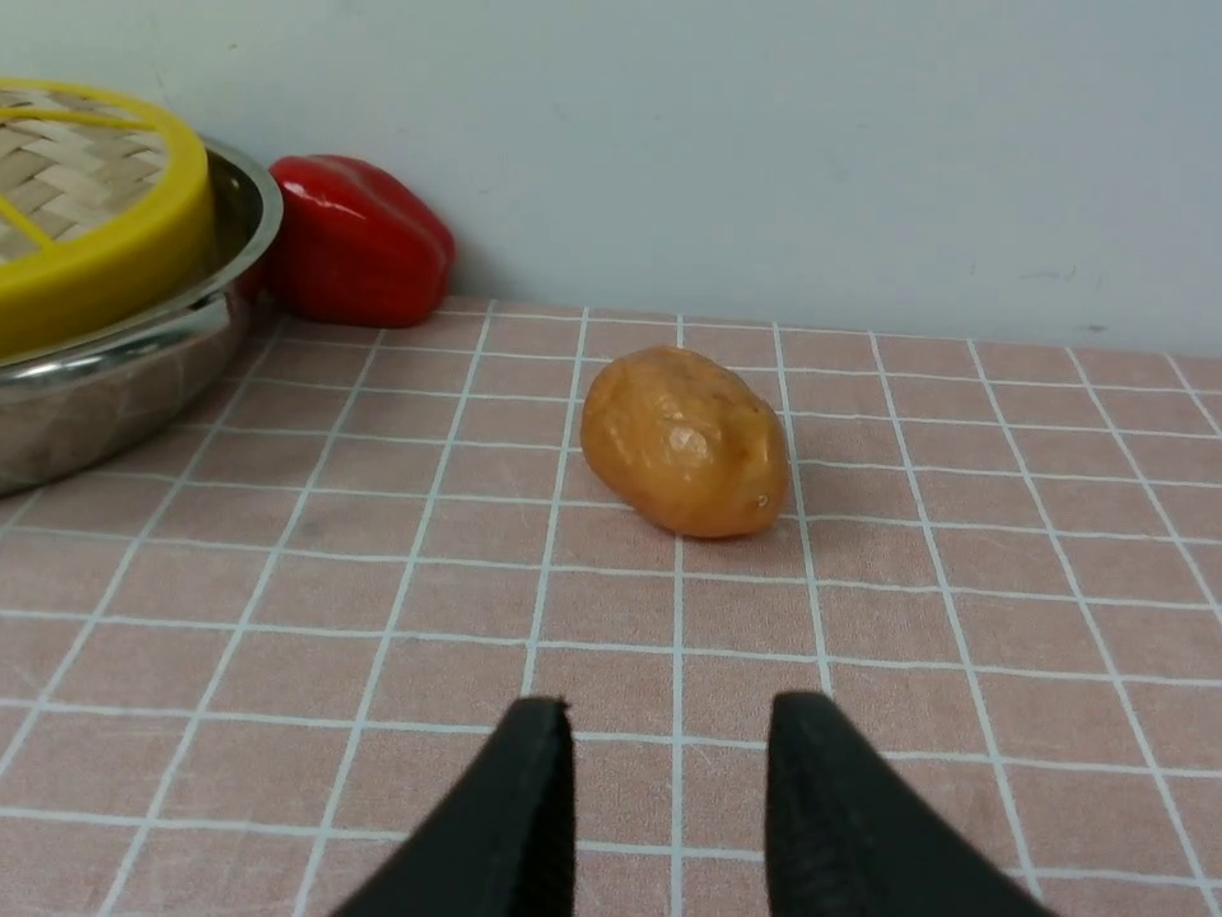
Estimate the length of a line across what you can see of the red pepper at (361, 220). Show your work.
True size ≈ 7.7 cm
Endpoints: (358, 325), (364, 162)
Size in pixels = √((364 − 358)² + (325 − 162)²) = 163 px
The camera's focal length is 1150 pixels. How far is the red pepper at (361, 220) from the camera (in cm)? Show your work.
Depth = focal length × true size ÷ size in pixels = 1150 × 7.7 ÷ 163 = 54.3 cm
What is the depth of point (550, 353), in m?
0.553
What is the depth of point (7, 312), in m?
0.391
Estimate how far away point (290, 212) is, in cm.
52.9
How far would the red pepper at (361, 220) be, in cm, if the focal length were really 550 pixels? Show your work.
Depth = focal length × true size ÷ size in pixels = 550 × 7.7 ÷ 163 = 26.0 cm
